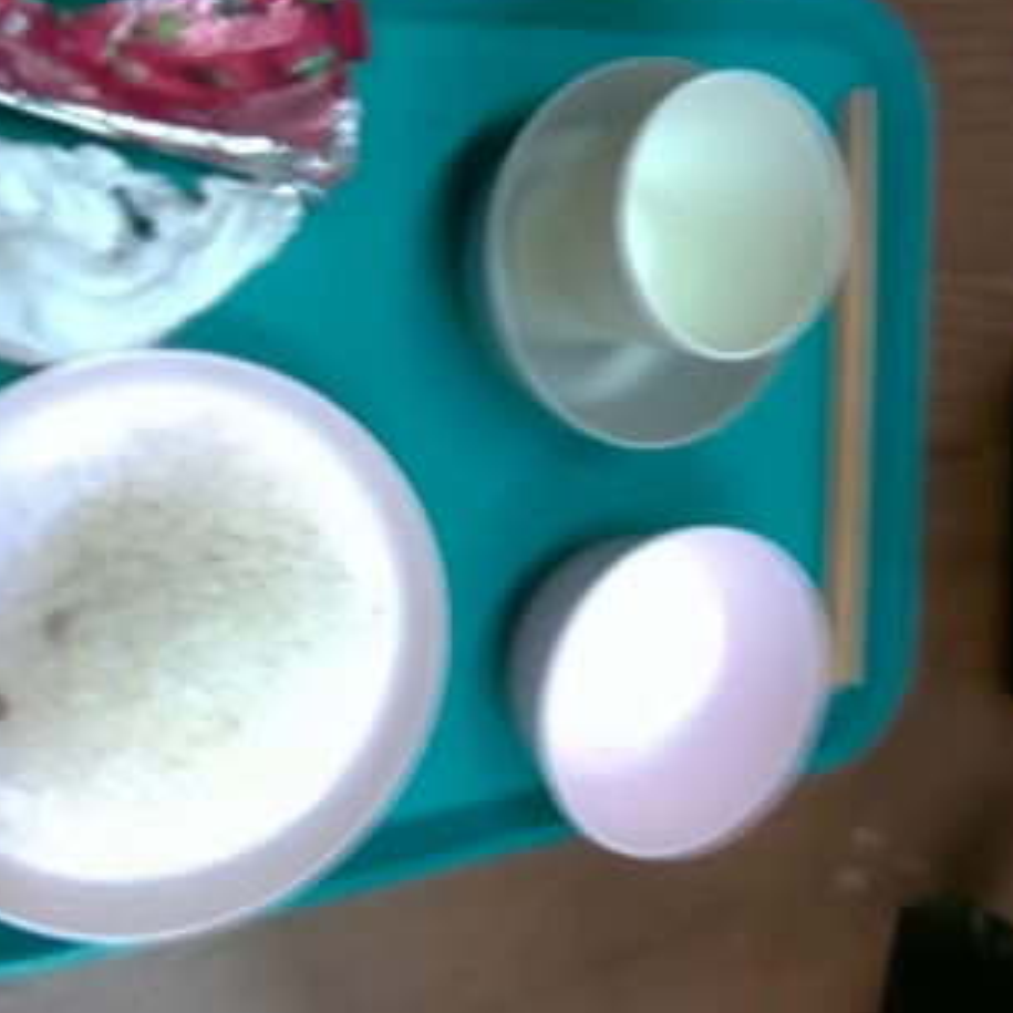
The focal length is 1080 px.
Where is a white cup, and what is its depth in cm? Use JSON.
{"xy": [685, 227], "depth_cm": 29.6}
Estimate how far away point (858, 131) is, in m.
0.414
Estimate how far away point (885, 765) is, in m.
0.489
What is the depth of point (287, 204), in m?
0.320
